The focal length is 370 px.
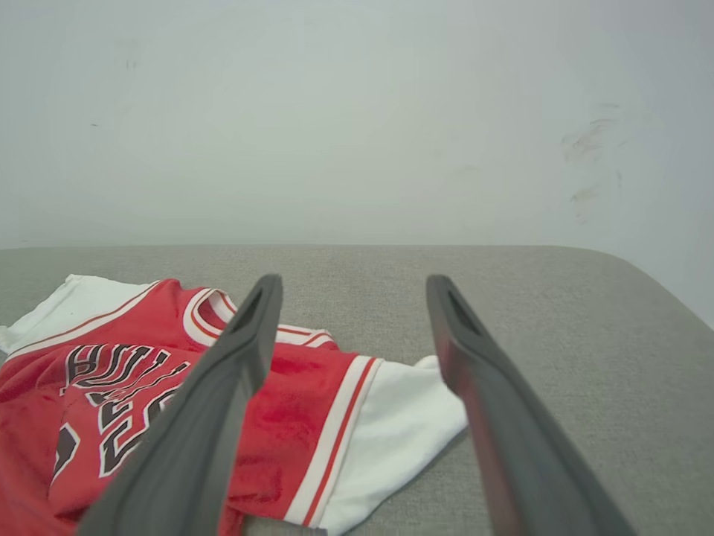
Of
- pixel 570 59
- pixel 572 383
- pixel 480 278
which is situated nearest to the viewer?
pixel 572 383

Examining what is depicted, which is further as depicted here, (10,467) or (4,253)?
(4,253)

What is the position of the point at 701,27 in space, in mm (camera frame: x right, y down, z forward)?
(489, -341, 490)

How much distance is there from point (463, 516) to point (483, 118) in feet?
1.78

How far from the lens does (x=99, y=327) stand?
342 mm

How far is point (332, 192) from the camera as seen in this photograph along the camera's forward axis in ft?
2.12

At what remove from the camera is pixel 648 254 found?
0.66 m

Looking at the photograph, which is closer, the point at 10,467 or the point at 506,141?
the point at 10,467

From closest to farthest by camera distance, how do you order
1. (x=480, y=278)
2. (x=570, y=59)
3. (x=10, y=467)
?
(x=10, y=467) < (x=480, y=278) < (x=570, y=59)

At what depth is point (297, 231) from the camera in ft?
2.26

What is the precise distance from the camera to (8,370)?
0.28 meters

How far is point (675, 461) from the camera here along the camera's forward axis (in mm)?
237

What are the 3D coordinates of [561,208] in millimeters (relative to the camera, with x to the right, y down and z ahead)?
(353, -103, 634)

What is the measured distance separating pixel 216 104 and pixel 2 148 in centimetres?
44.2

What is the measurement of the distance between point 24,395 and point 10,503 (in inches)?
4.22

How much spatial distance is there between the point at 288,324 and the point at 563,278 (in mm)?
318

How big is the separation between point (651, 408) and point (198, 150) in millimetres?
684

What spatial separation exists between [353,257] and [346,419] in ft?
0.88

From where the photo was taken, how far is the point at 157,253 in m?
0.51

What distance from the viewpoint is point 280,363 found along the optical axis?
25.7 centimetres

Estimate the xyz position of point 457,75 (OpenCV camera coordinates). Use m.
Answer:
(0.151, -0.292, 0.548)

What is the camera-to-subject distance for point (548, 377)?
29.7 centimetres

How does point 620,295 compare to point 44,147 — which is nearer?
point 620,295
